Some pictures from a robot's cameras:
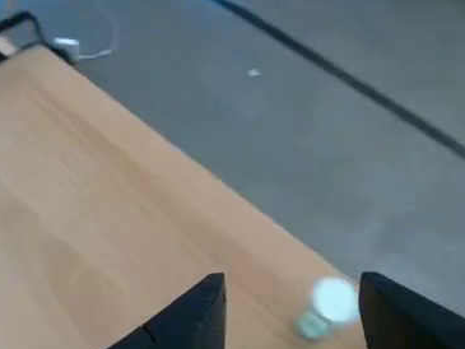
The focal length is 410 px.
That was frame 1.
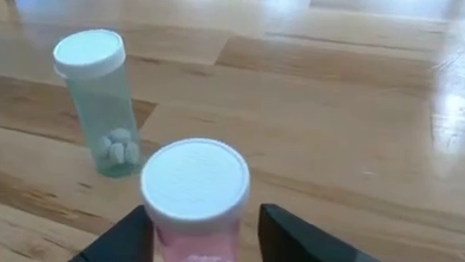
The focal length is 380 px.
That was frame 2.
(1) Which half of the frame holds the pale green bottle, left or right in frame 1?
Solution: right
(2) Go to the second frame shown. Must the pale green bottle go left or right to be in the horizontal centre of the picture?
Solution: right
